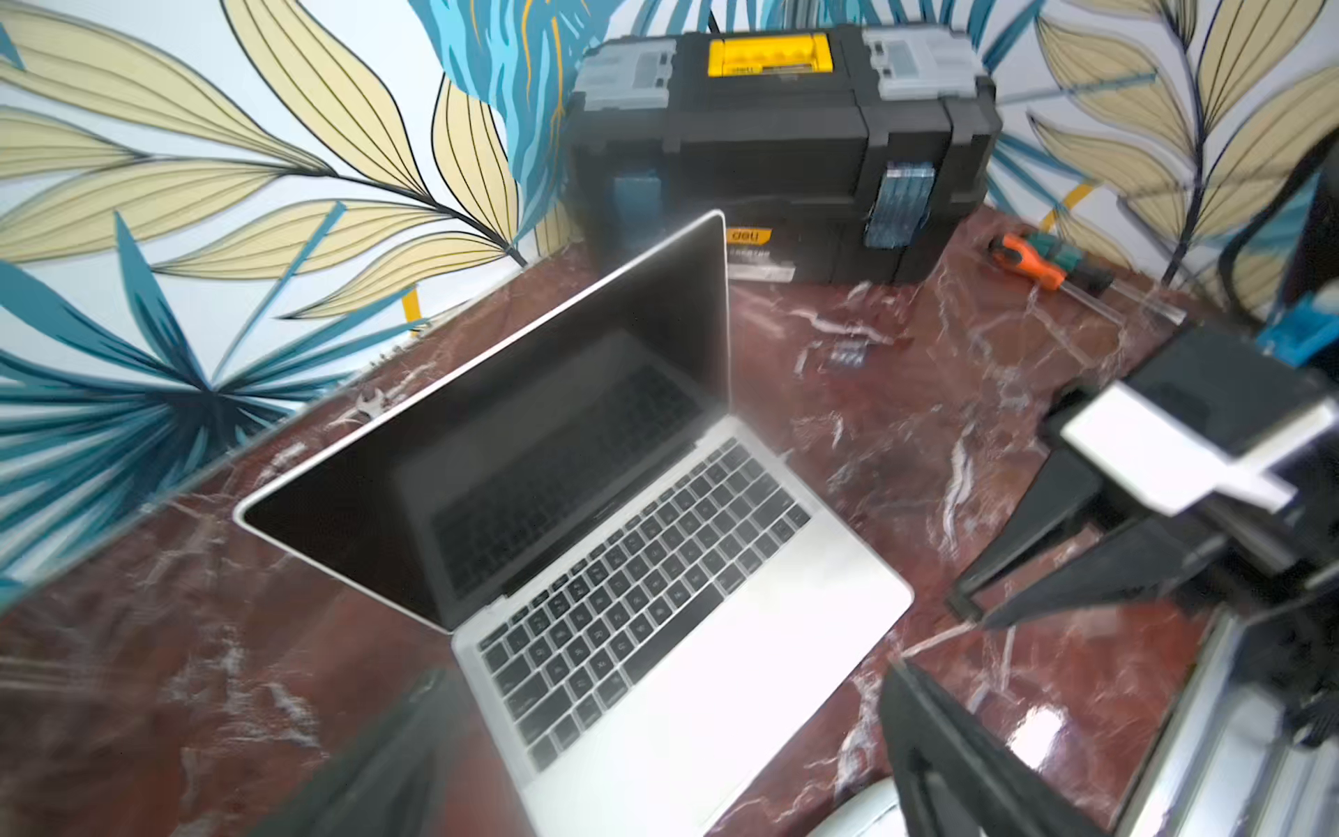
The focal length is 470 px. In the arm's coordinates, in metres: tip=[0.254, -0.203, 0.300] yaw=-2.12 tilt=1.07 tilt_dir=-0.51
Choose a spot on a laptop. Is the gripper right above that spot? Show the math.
Laptop: pixel (565, 507)
Where the gripper would land: (699, 732)
Error right in the image ≈ -0.102 m
Error up in the image ≈ 0.143 m
Image right, in the arm's axes = (cos(yaw), sin(yaw)) = (cos(-2.12), sin(-2.12)) = (-0.522, -0.853)
Image up, in the arm's axes = (-sin(yaw), cos(yaw)) = (0.853, -0.522)
Move = error right · image right + error up · image up = -0.102 · (-0.522, -0.853) + 0.143 · (0.853, -0.522) = (0.175, 0.012) m
New position = tip + move = (0.254, -0.203) + (0.175, 0.012) = (0.429, -0.191) m
Length of the move = √(0.175² + 0.012²) = 0.175 m
Lined up (within 0.02 m)? 0.175 ≥ 0.02, so no
